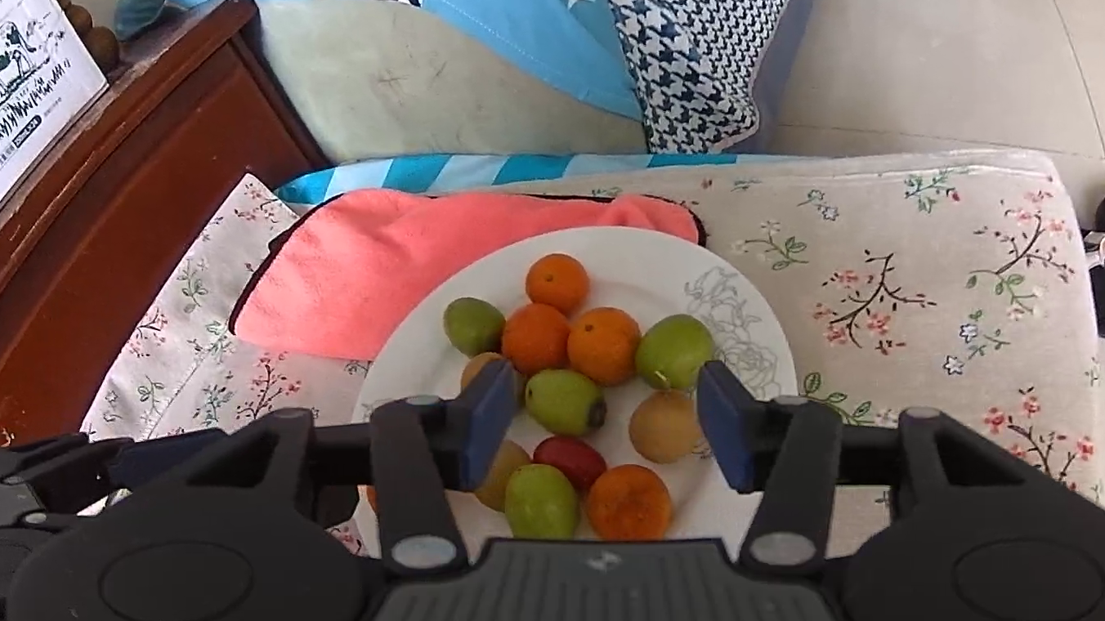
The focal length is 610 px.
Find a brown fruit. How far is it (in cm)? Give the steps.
Pixel: (662, 427)
Opposite edges: (653, 392), (673, 461)
Size in the image = √((673 - 653)² + (461 - 392)²) = 72 px
True size ≈ 2.8 cm
Depth = focal length · true size / size in the image = 610 · 2.8 / 72 = 23.7 cm
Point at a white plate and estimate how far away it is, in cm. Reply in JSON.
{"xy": [653, 275], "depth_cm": 29.1}
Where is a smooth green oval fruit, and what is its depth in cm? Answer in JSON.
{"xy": [539, 493], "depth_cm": 20.4}
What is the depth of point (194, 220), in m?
0.419
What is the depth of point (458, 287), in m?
0.317
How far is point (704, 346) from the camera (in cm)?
23.8
